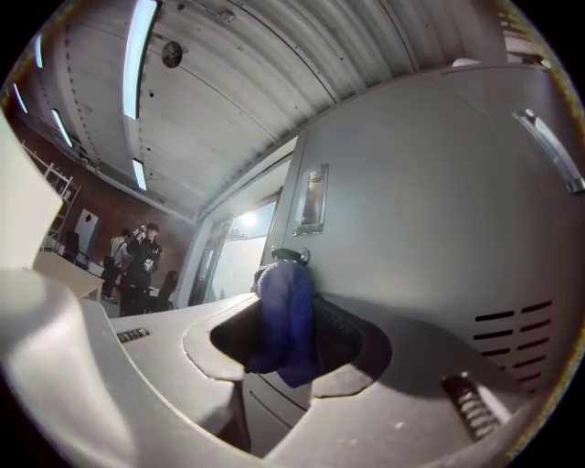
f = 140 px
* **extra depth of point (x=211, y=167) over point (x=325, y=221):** 1.78 m.
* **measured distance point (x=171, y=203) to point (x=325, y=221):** 4.69 m.
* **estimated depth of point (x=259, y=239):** 1.72 m.
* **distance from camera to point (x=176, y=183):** 2.42 m.
